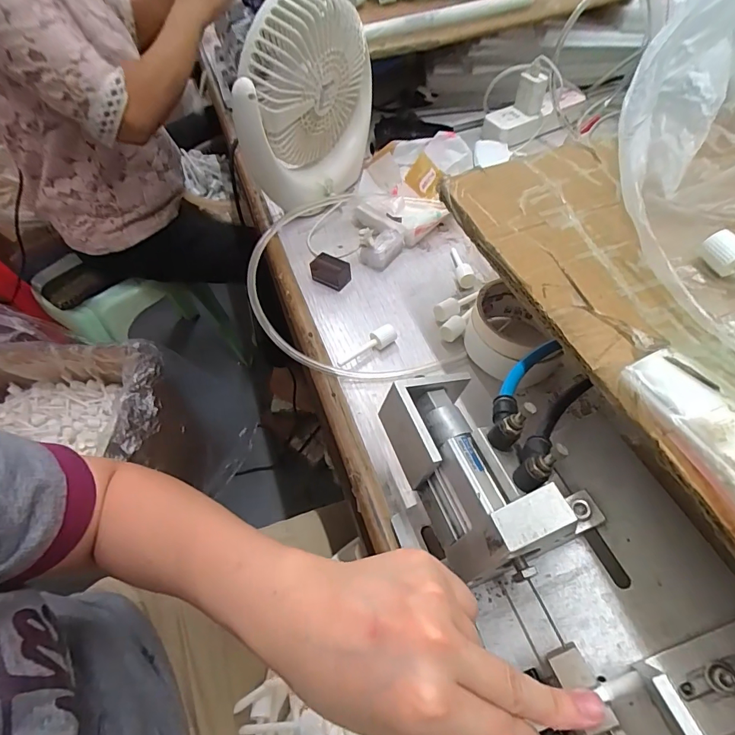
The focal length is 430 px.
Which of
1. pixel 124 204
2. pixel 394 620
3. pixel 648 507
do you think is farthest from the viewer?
pixel 124 204

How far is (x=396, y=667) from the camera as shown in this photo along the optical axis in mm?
163

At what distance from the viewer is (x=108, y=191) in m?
0.76

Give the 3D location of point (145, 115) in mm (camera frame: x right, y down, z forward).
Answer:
(-386, -437, 741)

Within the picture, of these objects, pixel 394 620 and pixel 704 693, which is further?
pixel 704 693

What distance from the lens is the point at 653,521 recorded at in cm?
25.1

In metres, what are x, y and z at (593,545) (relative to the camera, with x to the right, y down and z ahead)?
(0.133, 0.104, 0.251)

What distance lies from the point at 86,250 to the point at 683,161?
93.1cm

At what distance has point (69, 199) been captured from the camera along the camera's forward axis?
0.74m

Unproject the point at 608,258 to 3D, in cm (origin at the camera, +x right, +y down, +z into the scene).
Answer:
(15.2, -6.9, 26.9)

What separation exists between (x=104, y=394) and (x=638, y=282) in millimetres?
941

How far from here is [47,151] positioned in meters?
0.68

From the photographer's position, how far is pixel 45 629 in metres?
0.24

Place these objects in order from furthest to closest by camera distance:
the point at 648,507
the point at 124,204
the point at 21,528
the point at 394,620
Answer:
the point at 124,204 > the point at 648,507 > the point at 21,528 > the point at 394,620

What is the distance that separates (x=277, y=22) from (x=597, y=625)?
527 millimetres

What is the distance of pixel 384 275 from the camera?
482 millimetres

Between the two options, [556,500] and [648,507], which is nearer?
[556,500]

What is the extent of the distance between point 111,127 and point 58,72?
77 millimetres

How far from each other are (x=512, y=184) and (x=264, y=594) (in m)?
0.32

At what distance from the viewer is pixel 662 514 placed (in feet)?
0.83

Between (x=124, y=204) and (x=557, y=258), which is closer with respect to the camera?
(x=557, y=258)

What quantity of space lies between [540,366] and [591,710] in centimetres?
24.9

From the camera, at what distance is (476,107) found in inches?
26.29
